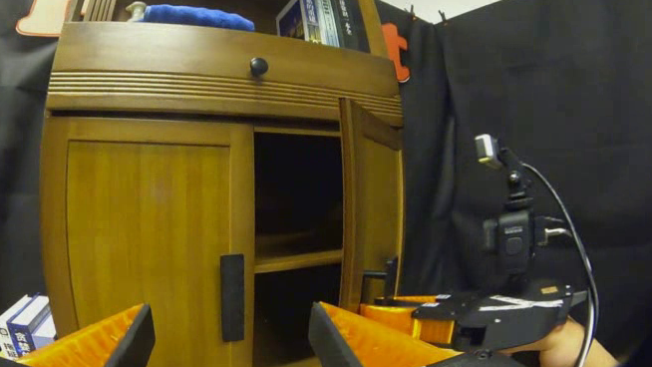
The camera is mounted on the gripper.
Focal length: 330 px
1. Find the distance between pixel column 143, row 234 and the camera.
About 32.6 cm
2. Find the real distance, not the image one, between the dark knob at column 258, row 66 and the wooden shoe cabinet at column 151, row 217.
About 25.8 cm
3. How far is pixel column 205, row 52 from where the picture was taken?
About 36.5 cm
